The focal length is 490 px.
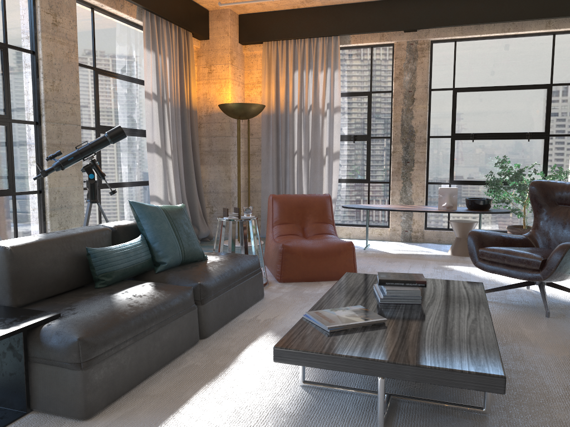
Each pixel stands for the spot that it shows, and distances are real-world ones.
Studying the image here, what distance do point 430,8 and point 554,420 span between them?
5.47 m

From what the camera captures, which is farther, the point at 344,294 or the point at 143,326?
the point at 344,294

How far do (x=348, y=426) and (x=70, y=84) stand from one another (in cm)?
418

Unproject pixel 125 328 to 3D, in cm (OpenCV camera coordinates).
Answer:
(-75, 54, 231)

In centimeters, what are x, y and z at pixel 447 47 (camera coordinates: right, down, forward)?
(214, -219, 650)

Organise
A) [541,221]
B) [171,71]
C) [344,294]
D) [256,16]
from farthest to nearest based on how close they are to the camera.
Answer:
[256,16] → [171,71] → [541,221] → [344,294]

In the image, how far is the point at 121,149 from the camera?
5646mm

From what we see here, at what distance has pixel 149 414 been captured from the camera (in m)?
2.13

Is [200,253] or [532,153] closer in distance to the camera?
[200,253]

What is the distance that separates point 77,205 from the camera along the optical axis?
491cm

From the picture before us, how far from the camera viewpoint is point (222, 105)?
624 cm

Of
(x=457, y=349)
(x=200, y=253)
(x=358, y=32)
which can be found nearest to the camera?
(x=457, y=349)

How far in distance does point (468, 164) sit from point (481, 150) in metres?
0.24

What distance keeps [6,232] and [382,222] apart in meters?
4.68

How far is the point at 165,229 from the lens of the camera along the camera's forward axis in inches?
129

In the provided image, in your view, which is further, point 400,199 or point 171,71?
point 400,199

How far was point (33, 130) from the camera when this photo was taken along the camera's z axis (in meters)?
4.45

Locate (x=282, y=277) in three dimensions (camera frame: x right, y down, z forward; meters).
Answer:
(-0.02, 0.58, 4.44)

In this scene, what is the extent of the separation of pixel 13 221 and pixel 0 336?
264 centimetres

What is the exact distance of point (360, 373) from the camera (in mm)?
1962

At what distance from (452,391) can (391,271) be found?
2640 millimetres

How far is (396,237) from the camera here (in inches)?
270

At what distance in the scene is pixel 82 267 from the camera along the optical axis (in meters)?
2.80
